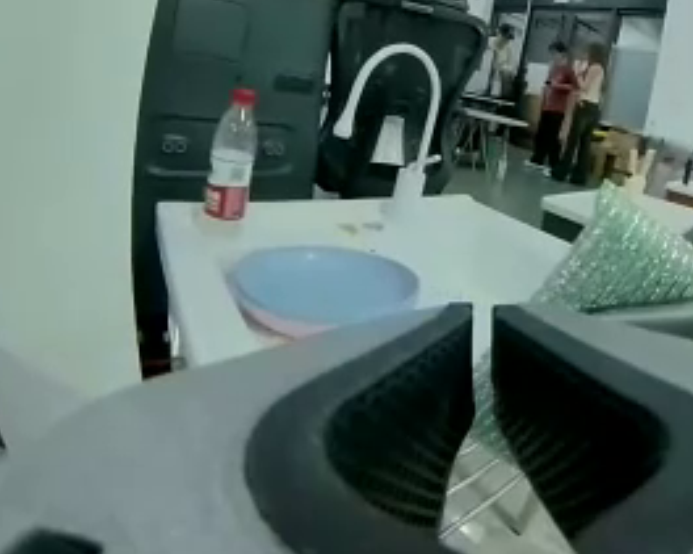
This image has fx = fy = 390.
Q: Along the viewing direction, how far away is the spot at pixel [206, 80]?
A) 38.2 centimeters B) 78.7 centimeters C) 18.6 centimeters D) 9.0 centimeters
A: B) 78.7 centimeters
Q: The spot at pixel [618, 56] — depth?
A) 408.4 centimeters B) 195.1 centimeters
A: A) 408.4 centimeters
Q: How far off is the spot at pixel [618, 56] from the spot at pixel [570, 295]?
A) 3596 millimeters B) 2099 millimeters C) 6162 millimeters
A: C) 6162 millimeters
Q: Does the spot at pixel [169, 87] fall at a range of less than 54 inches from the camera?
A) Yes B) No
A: A) Yes
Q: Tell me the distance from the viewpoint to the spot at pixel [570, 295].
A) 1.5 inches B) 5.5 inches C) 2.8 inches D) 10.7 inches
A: B) 5.5 inches
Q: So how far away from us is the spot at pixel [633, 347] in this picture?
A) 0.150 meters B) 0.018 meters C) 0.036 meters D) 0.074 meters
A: D) 0.074 meters
